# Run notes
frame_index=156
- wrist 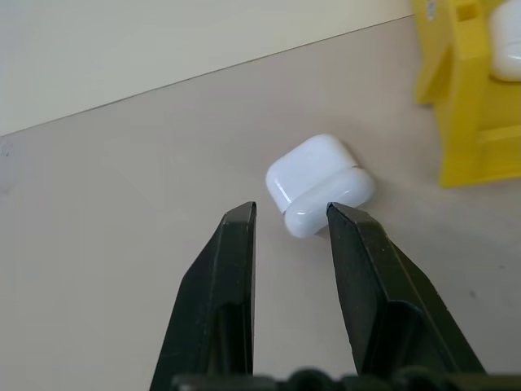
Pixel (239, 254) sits 2.7 inches from the camera.
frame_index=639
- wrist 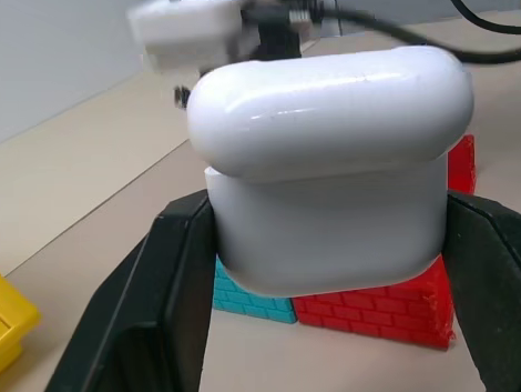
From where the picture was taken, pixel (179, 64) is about 7.1 inches away.
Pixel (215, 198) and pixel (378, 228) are 1.3 inches apart.
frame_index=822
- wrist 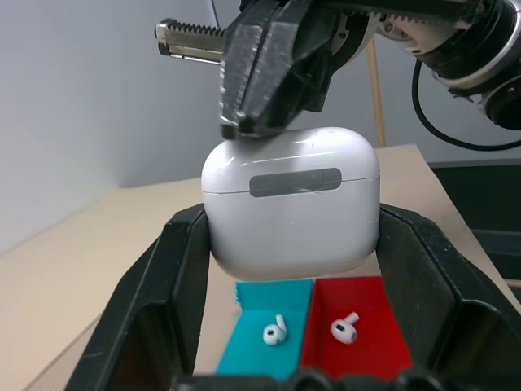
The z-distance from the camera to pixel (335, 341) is 9.8 inches.
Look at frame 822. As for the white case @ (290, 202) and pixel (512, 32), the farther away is pixel (512, 32).
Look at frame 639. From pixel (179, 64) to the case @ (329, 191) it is 4.7 inches.
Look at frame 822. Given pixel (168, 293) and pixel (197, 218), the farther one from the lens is pixel (197, 218).
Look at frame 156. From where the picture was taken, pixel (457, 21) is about 4.1 inches away.
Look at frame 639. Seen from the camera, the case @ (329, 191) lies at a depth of 3.3 inches.
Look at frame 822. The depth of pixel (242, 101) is 2.8 inches.
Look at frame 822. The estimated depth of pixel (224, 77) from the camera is 3.0 inches.
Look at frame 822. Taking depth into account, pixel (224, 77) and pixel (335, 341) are 9.2 inches apart.
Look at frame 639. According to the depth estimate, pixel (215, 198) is 3.5 inches from the camera.
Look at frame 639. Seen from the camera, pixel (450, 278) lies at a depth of 3.6 inches.
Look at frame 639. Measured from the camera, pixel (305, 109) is 2.8 inches away.
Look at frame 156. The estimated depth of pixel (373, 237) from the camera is 2.9 inches.
